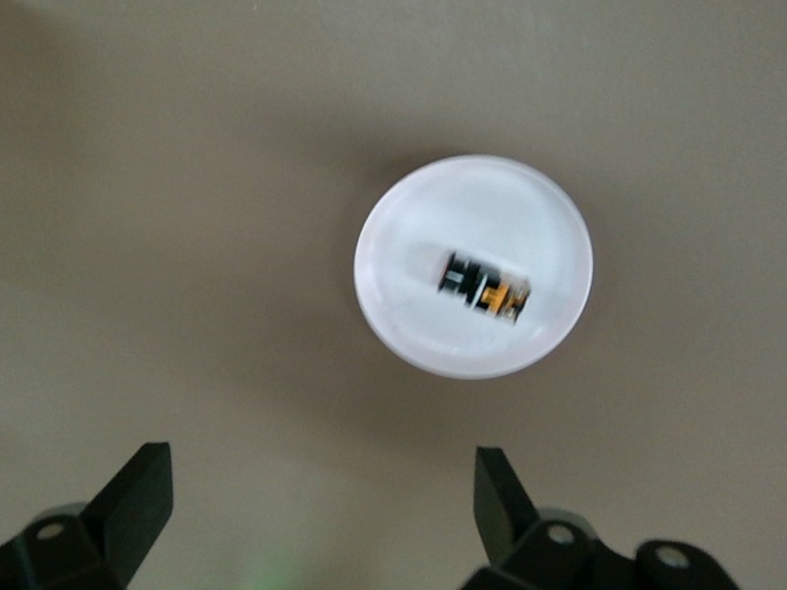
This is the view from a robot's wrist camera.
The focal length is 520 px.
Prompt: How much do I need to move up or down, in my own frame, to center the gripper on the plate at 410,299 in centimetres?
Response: 0.4 centimetres up

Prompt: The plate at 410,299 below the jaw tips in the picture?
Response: no

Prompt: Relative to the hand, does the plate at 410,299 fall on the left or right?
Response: right

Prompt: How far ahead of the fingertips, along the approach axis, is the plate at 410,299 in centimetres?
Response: 27.7 centimetres

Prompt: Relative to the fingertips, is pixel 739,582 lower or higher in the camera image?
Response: lower

